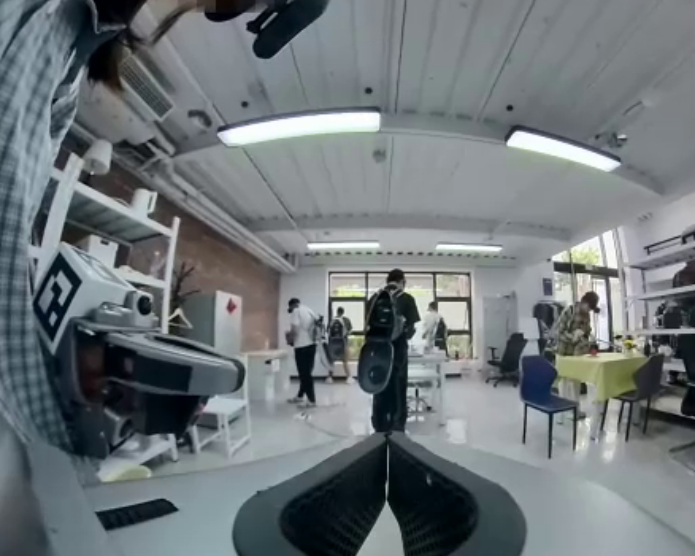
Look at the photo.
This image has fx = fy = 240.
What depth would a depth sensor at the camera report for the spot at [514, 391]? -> 3.16 m.
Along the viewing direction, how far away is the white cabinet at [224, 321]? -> 2.62 m.
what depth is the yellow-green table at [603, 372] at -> 1.27 m.
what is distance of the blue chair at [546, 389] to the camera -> 1.59 m.
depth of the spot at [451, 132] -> 1.75 m.
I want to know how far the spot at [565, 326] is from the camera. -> 1.99 m.
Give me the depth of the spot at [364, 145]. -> 2.35 m.
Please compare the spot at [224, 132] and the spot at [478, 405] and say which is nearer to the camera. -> The spot at [224, 132].
